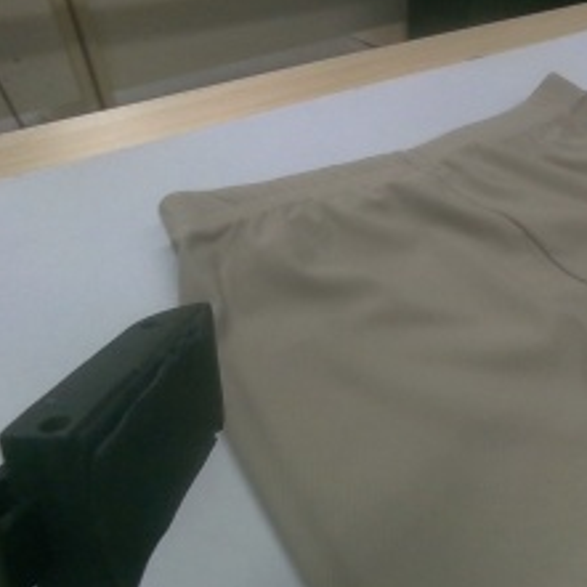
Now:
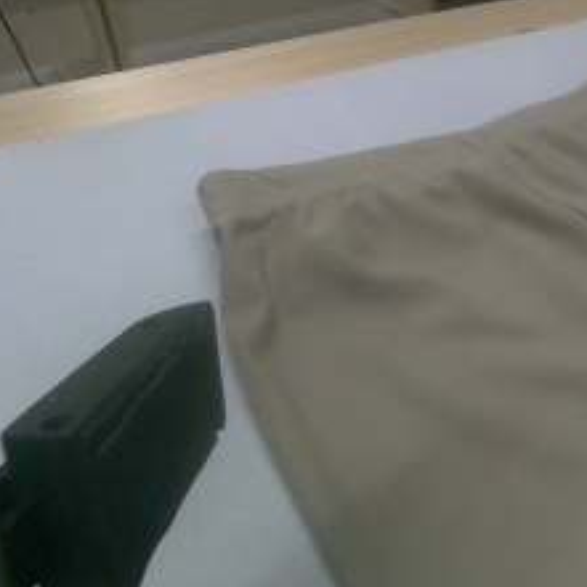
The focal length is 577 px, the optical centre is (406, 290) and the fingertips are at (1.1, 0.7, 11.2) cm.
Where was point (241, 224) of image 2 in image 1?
[196, 237]
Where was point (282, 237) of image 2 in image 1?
[234, 247]
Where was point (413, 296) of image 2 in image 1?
[352, 293]
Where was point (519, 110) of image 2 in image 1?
[458, 128]
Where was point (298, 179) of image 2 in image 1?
[250, 196]
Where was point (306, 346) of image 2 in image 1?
[259, 344]
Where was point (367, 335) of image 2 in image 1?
[310, 328]
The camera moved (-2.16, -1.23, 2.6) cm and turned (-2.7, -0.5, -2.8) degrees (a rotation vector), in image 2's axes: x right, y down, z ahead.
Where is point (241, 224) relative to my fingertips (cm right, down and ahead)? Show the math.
Match in image 1: (196, 237)
Lens distortion: small
Corrected for the turn = (196, 237) rotated by (2.7, 0.5, 2.8) degrees = (204, 200)
Parallax in x = 204 - 241 = -37 px
Pixels from centre = 204 - 406 = -202 px
Depth = (focal length * move right - pixels from centre * move ahead) / parallax = (577 * (-2.16) - (-202) * 2.6) / (-37) = (-1246.32 - (-525.2)) / (-37) = -721.12 / (-37) = 19.5 cm
Right of the camera = (x - centre x) * depth / focal length = (241 - 406) * 19.5 / 577 = -5.6 cm
Down from the camera = (y - centre y) * depth / focal length = (224 - 290) * 19.5 / 577 = -2.2 cm
From the fingertips = (right, down, depth) - fingertips = (-5.6, -2.2, 19.5) - (1.1, 0.7, 11.2) = (-6.7, -2.9, 8.3) cm
Is that point where the fingertips would close? no
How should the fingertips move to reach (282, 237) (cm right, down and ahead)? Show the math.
Match in image 1: (234, 247)
Lens distortion: small
Corrected for the turn = (234, 247) rotated by (2.7, 0.5, 2.8) degrees = (242, 211)
Parallax in x = 242 - 282 = -40 px
Pixels from centre = 242 - 406 = -164 px
Depth = (focal length * move right - pixels from centre * move ahead) / parallax = (577 * (-2.16) - (-164) * 2.6) / (-40) = (-1246.32 - (-426.4)) / (-40) = -819.92 / (-40) = 20.5 cm
Right of the camera = (x - centre x) * depth / focal length = (282 - 406) * 20.5 / 577 = -4.4 cm
Down from the camera = (y - centre y) * depth / focal length = (237 - 290) * 20.5 / 577 = -1.9 cm
From the fingertips = (right, down, depth) - fingertips = (-4.4, -1.9, 20.5) - (1.1, 0.7, 11.2) = (-5.5, -2.6, 9.3) cm
Is that point where the fingertips would close? no
